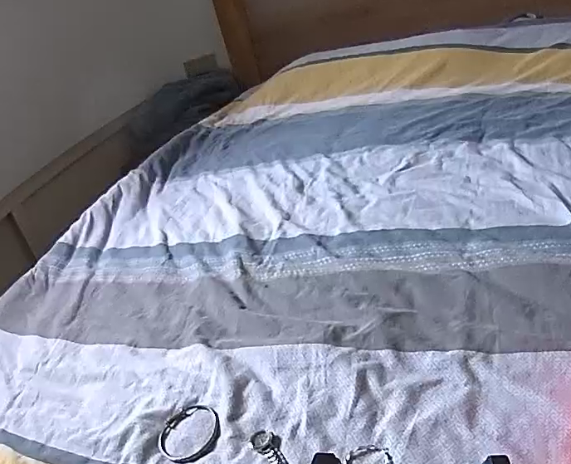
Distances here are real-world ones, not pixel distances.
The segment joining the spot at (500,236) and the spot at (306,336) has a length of 28.9 centimetres.
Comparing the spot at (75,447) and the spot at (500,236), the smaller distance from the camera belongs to the spot at (75,447).
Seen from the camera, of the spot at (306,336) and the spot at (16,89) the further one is the spot at (16,89).
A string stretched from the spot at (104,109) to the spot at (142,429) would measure 180.9 centimetres.
